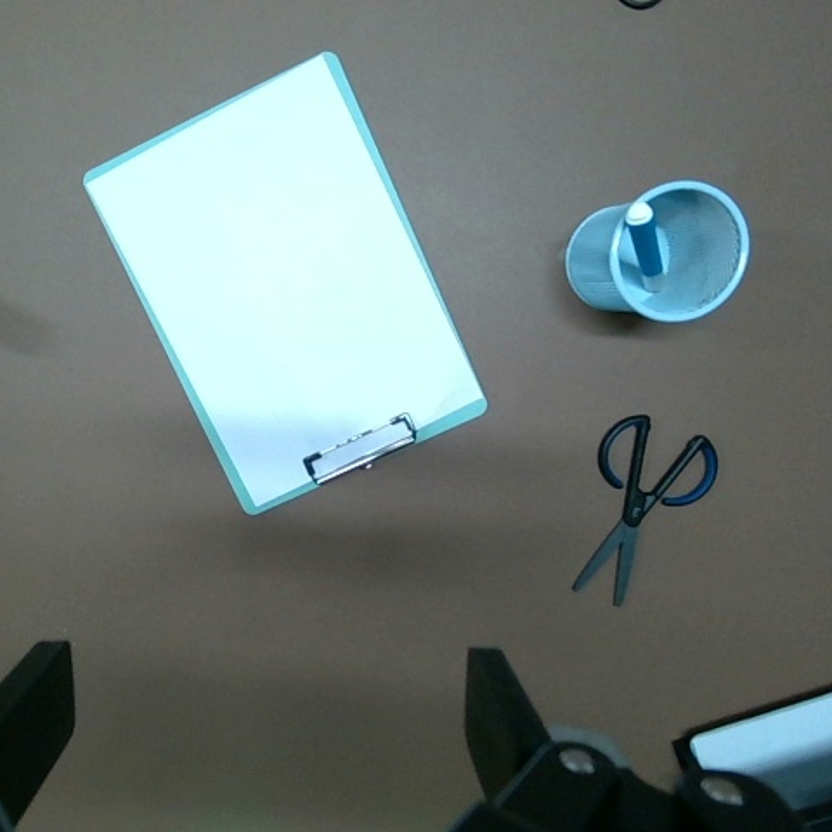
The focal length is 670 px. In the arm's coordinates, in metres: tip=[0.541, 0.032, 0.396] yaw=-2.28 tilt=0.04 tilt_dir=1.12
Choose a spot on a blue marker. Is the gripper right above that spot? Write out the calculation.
Blue marker: pixel (643, 243)
Going straight down, the gripper lands at: (321, 430)
Gap right in the picture ≈ 0.219 m
Gap up in the picture ≈ 0.138 m
Picture right, in the arm's axes = (cos(yaw), sin(yaw)) = (cos(-2.28), sin(-2.28)) = (-0.651, -0.759)
Picture up, in the arm's axes = (-sin(yaw), cos(yaw)) = (0.759, -0.651)
Move = gap right · picture right + gap up · picture up = 0.219 · (-0.651, -0.759) + 0.138 · (0.759, -0.651) = (-0.038, -0.256) m
New position = tip + move = (0.541, 0.032) + (-0.038, -0.256) = (0.503, -0.224) m
Distance to move = √((-0.038)² + (-0.256)²) = 0.259 m
Lined up (within 0.02 m)? 0.259 ≥ 0.02, so no
